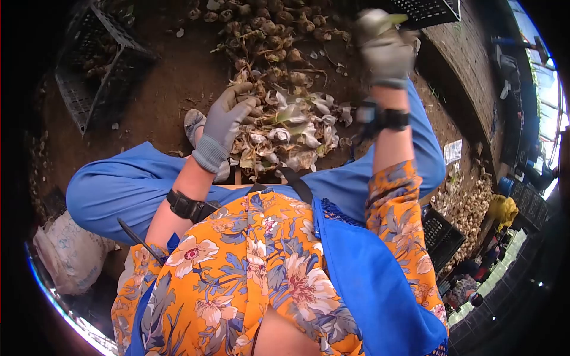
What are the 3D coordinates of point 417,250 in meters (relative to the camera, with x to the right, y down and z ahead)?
(0.152, 0.098, 0.176)

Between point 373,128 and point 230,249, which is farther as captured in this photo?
point 373,128

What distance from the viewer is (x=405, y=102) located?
0.874 ft

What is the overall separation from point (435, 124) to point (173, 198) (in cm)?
109.9

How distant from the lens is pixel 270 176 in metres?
0.621

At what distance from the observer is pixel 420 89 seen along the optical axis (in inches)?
25.09

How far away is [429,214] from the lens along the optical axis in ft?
2.982

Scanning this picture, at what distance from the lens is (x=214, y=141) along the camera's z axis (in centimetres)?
25.7

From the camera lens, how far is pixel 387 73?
0.257m

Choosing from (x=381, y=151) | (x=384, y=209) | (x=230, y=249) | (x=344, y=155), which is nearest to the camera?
(x=230, y=249)

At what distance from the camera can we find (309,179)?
42.2cm

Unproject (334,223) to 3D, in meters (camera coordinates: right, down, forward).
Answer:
(0.046, 0.060, 0.204)

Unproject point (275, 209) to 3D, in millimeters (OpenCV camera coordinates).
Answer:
(-24, 45, 213)

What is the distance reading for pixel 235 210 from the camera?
25.5 cm

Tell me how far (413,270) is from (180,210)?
34.4 centimetres

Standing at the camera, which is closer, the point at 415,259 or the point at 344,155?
the point at 415,259

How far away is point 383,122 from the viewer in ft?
0.908

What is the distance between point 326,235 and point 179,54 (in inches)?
26.19

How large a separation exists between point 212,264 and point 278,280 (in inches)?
2.69

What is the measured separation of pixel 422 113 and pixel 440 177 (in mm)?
181

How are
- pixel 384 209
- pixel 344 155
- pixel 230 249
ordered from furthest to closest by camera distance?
pixel 344 155 > pixel 384 209 > pixel 230 249

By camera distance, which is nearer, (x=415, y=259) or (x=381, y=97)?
(x=415, y=259)

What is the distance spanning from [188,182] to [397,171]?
340 millimetres
